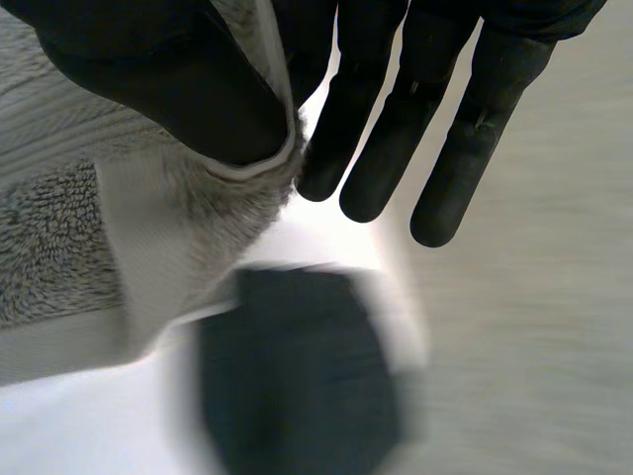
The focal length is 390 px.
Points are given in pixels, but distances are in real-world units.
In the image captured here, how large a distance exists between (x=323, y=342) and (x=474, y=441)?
0.514m

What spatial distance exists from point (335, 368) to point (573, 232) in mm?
403

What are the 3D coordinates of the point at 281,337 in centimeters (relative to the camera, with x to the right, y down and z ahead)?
(-2.5, 8.1, 30.7)

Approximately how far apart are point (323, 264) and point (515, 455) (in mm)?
488

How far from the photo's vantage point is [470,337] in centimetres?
62.9

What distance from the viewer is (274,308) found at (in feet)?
1.038

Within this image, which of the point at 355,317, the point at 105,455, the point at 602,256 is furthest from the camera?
the point at 602,256

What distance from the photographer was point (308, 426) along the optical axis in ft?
0.942

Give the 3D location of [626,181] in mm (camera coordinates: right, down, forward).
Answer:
(388, -65, 477)

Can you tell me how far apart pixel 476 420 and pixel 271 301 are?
1.736ft

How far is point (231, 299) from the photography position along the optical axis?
0.312m

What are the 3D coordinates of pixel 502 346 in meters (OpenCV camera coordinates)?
(0.297, 0.176, 0.606)

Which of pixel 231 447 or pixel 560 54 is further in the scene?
pixel 560 54

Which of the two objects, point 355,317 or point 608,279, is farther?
point 608,279

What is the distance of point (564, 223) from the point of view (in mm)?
523

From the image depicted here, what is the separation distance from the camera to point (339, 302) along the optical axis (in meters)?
0.369

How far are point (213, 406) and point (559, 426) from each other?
56.8cm

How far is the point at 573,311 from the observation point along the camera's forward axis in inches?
21.39

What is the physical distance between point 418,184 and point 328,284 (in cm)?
30.6

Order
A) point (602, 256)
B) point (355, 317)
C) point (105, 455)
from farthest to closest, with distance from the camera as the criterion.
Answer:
point (602, 256) → point (355, 317) → point (105, 455)

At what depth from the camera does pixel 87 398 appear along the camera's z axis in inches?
9.56

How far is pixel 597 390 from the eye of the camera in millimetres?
550
